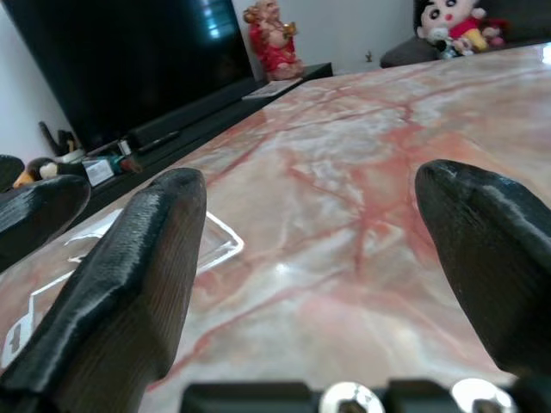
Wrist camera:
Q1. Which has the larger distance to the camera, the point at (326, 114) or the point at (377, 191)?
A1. the point at (326, 114)

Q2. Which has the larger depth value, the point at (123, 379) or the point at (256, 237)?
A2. the point at (256, 237)

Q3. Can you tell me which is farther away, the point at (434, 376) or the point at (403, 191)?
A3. the point at (403, 191)

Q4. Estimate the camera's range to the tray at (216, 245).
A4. ~0.337 metres

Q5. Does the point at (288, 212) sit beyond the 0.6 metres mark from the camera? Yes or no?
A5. no

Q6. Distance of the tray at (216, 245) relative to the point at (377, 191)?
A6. ~0.166 metres

